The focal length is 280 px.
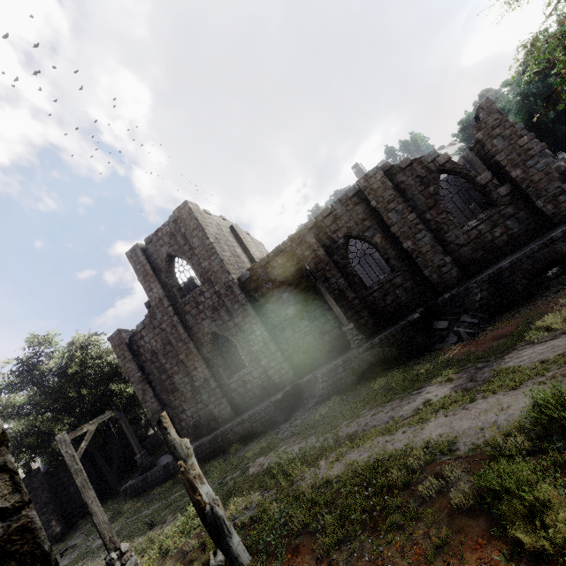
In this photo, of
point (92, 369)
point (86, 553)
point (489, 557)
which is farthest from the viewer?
point (92, 369)

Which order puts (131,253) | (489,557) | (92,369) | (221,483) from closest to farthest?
(489,557) → (221,483) → (131,253) → (92,369)

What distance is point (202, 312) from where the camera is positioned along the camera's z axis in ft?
58.9

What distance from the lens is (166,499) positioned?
1346 centimetres

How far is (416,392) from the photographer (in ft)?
30.0

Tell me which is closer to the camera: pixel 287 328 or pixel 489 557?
pixel 489 557

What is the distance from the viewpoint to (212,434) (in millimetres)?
16000

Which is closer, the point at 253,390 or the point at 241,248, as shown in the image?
the point at 253,390

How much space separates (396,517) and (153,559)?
854cm

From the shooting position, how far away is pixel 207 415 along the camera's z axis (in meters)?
18.1

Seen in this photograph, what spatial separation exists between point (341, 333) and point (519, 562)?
467 inches

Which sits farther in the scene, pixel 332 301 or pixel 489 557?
pixel 332 301

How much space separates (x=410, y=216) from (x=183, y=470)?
13570 mm

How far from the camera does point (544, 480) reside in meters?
4.30

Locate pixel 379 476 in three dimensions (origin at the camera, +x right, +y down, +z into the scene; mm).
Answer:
(2235, 4460, 6531)

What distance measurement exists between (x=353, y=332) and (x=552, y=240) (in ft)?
27.9

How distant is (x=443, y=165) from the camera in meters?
13.7

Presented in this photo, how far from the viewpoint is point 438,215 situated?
45.4 ft

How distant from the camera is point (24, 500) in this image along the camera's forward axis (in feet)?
4.78

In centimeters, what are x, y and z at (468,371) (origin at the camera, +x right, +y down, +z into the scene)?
(553, 265, 845)

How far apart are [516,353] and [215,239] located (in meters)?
15.6

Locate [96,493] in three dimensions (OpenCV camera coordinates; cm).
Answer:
(-1546, 1751, 2350)

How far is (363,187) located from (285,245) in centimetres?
518
